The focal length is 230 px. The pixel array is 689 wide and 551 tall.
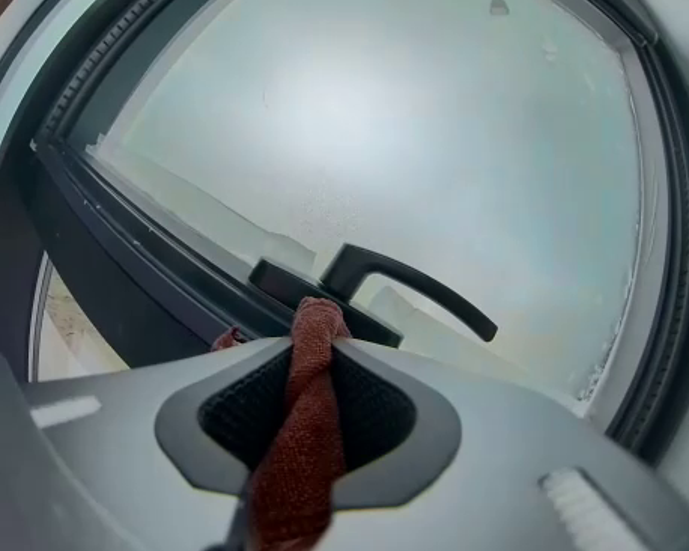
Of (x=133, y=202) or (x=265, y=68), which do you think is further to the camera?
(x=265, y=68)

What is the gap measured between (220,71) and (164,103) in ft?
0.280

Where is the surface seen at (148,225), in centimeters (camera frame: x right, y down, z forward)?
(-14.5, -3.2, 12.9)

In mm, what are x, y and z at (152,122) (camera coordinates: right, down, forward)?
(-237, -182, 180)

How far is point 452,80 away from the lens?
18.5 cm

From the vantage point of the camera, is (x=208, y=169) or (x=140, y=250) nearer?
(x=140, y=250)

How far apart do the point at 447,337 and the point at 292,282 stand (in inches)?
5.69

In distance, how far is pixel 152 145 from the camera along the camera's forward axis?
18.3 cm

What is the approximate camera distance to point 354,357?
0.304 ft

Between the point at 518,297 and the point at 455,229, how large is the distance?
0.309ft

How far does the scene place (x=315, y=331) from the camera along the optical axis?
0.111 m

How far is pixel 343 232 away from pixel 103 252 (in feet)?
0.666

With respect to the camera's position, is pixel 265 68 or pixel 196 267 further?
pixel 265 68

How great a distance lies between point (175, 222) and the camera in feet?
0.583

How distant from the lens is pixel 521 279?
0.657 feet

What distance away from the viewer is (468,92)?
0.186 metres

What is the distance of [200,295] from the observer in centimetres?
12.5
